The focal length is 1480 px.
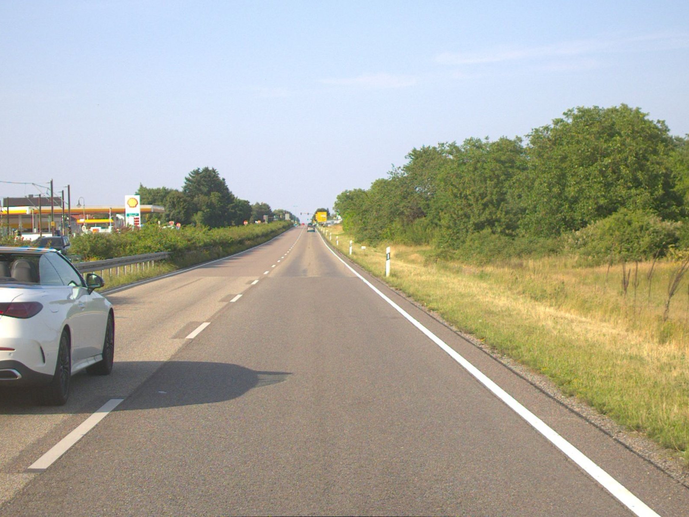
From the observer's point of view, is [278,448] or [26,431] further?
[26,431]

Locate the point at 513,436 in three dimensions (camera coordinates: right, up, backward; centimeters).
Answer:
(127, -132, -1110)

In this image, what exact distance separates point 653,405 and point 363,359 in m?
5.35

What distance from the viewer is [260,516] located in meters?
7.85

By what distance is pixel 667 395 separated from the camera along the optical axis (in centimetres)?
1436

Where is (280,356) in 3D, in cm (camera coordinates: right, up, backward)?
(-78, -118, -1790)

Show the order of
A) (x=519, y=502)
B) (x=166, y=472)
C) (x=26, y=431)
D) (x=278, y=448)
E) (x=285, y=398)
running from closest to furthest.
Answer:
1. (x=519, y=502)
2. (x=166, y=472)
3. (x=278, y=448)
4. (x=26, y=431)
5. (x=285, y=398)

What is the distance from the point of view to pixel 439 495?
28.2ft

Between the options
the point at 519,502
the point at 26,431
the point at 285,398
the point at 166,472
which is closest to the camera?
the point at 519,502

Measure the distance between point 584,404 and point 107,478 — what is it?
19.3 ft

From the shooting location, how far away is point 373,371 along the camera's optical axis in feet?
52.7

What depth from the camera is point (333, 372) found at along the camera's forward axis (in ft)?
52.7

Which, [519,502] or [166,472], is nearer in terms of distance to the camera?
[519,502]

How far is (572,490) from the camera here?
8.85 metres

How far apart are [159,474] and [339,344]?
35.0ft

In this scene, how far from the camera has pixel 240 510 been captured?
802 centimetres

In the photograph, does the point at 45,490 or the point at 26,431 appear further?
the point at 26,431

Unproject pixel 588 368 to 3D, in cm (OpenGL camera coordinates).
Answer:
(277, -123, -1676)

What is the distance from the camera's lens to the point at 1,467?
9500 mm

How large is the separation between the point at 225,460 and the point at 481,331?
13901mm

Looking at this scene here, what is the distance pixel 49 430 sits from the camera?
11.2 m

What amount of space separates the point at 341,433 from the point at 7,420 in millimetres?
2768

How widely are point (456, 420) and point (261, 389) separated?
283 cm
